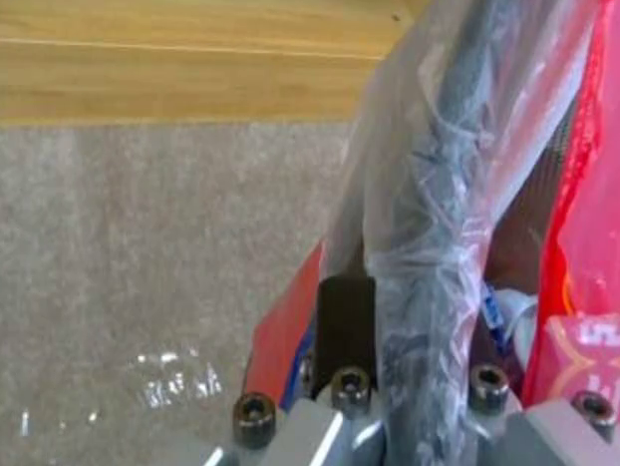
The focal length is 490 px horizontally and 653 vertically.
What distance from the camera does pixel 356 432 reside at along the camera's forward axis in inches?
3.60

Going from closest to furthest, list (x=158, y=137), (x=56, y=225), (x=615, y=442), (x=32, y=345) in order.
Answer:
(x=615, y=442)
(x=32, y=345)
(x=56, y=225)
(x=158, y=137)

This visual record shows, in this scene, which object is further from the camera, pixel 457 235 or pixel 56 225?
pixel 56 225

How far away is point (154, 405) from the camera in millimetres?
455

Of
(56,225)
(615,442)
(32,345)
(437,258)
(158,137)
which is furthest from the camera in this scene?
(158,137)

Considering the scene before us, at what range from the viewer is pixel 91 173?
543 millimetres

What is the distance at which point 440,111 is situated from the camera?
0.372 ft

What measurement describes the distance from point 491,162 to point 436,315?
0.03 metres

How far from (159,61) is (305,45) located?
6.75 inches

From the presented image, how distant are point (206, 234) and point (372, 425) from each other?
0.48 m

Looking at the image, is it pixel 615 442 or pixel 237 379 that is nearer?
pixel 615 442

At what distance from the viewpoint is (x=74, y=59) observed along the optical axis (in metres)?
0.51

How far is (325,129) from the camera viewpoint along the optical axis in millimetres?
688

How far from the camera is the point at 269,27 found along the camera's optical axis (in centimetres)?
59.4

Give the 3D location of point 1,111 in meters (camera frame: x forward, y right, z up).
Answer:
(0.524, -0.316, 0.093)

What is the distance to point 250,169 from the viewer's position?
615 mm

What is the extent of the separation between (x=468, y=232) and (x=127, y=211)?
48.9 cm

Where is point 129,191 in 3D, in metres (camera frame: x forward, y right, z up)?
(0.548, -0.197, 0.034)

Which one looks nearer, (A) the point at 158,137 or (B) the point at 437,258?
(B) the point at 437,258

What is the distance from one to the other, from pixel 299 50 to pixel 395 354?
1.763 feet

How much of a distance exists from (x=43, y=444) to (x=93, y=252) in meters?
0.15

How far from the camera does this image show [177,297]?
20.08 inches

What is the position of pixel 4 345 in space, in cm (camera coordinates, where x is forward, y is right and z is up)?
(44.3, -26.9, -7.5)
